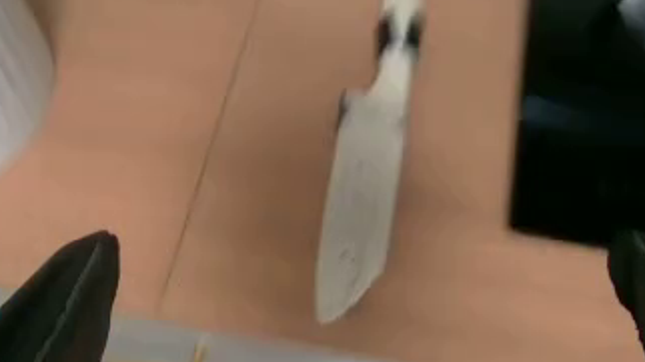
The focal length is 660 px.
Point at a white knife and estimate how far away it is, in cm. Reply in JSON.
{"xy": [365, 167], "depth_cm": 40.2}
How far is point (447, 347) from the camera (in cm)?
37.4
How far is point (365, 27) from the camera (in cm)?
46.9
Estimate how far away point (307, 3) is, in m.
0.476
